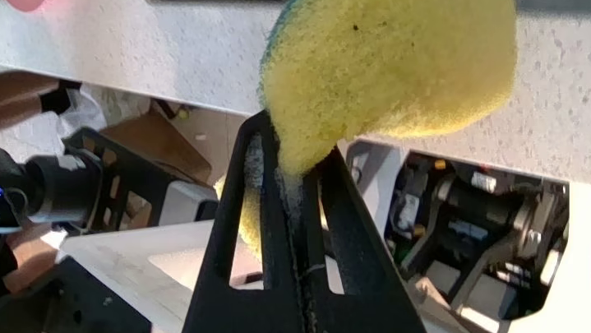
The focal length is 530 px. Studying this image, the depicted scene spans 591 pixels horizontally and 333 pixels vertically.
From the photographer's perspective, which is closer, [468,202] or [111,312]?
[111,312]

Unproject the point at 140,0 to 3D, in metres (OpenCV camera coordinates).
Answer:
(-0.164, -0.176, 0.541)

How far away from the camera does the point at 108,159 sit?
2.242 ft

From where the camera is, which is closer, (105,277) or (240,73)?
(105,277)

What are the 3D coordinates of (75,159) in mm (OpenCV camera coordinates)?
(-291, -9, 670)

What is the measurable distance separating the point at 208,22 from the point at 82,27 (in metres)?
0.221

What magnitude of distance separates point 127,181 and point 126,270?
1.075ft

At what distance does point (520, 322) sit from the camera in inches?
43.57

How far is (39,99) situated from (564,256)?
2043mm

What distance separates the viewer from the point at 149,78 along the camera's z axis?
56.6 centimetres

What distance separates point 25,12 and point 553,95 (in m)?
0.601

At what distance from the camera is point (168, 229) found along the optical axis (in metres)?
0.448

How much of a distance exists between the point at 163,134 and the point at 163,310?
1.650m

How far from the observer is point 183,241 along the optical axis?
43.2 centimetres

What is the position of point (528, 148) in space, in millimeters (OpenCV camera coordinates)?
(146, -12, 357)

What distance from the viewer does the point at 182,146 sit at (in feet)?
6.282

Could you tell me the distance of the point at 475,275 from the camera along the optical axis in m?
1.024

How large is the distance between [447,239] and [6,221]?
832 millimetres

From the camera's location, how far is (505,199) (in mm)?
1093

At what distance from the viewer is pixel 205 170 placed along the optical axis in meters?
1.865

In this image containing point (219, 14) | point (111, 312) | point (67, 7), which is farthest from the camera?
point (67, 7)

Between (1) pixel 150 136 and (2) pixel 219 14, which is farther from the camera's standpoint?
(1) pixel 150 136

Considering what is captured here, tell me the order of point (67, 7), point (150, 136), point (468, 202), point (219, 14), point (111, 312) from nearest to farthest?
point (111, 312) → point (219, 14) → point (67, 7) → point (468, 202) → point (150, 136)
